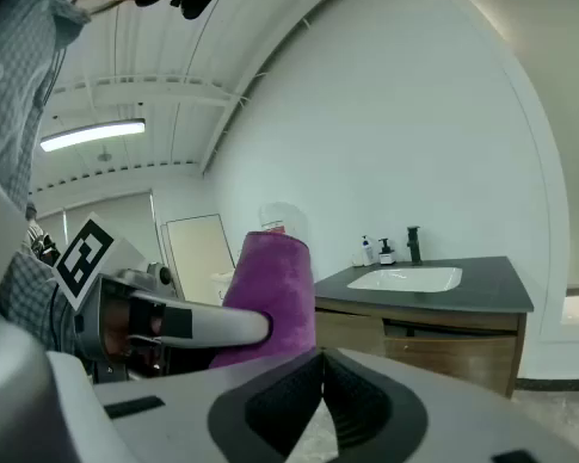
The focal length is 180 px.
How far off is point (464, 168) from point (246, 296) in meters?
0.942

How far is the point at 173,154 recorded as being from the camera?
3.042 metres

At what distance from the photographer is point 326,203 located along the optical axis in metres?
1.218

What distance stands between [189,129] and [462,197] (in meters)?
3.349

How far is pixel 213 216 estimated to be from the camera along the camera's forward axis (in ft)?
10.409

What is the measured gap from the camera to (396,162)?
2.633 ft

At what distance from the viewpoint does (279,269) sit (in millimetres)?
140

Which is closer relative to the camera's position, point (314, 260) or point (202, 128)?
point (314, 260)

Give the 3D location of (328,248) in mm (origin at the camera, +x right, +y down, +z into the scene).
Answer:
(279, 121, 1252)

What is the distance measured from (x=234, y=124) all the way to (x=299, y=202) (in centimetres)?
169.3

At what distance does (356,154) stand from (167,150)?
10.857 feet

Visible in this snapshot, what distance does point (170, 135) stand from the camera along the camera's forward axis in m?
2.527

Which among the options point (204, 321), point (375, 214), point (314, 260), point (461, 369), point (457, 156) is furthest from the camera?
point (314, 260)

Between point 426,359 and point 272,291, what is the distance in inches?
21.05

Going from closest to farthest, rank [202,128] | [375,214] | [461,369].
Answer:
[461,369] < [375,214] < [202,128]

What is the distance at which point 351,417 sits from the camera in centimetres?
5.6

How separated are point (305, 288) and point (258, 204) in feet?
6.255

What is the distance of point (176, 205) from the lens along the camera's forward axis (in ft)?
10.209

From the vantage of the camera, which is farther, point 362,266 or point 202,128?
point 202,128

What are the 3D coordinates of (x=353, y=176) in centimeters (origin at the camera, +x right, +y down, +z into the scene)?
(37.2, -33.9, 101.7)

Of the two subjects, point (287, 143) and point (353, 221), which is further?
point (287, 143)

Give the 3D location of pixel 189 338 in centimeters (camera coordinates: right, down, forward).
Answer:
(-6.8, 6.7, 10.0)

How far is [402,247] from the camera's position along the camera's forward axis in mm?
821
